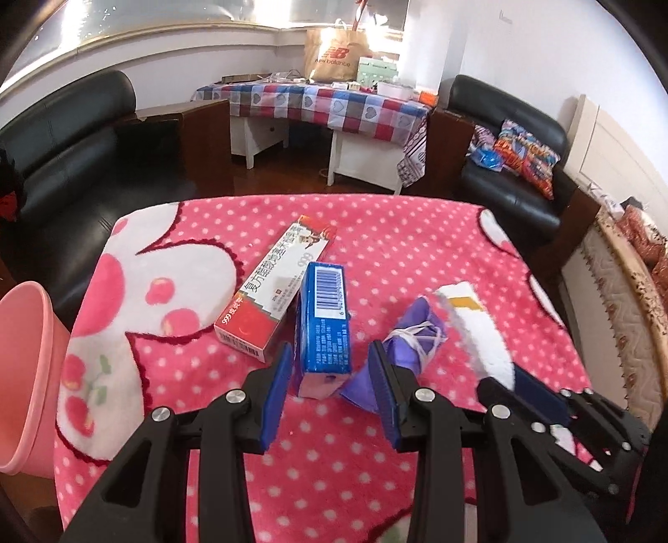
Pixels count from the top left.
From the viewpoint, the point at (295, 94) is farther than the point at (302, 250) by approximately 76 centimeters.
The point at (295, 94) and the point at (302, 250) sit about 116 centimeters from each other.
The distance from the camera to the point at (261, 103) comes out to 105 centimeters.
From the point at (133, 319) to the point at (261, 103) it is 131 centimeters.
